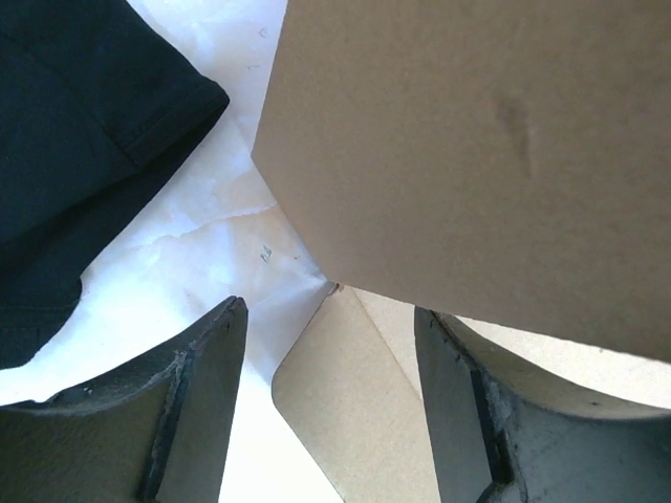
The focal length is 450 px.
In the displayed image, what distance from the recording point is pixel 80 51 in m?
0.15

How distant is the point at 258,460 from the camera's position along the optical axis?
19.3 centimetres

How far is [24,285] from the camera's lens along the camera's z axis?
0.504 feet

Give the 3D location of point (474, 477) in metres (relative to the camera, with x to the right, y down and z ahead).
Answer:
(0.028, 0.045, 0.090)

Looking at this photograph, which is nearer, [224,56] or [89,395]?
[89,395]

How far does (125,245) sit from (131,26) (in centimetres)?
7.8

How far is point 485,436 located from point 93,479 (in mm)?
65

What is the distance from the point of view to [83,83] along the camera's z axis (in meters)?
0.15

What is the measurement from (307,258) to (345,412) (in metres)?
0.07

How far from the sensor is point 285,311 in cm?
19.1

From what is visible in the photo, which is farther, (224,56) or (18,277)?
(224,56)

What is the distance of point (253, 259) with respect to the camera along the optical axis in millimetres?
185

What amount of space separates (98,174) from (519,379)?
0.14 m

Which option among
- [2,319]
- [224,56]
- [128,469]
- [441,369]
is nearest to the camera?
[128,469]

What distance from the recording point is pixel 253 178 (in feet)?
0.60

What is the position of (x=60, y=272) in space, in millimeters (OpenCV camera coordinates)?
(-97, 8, 157)

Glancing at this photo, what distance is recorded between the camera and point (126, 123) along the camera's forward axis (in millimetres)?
151
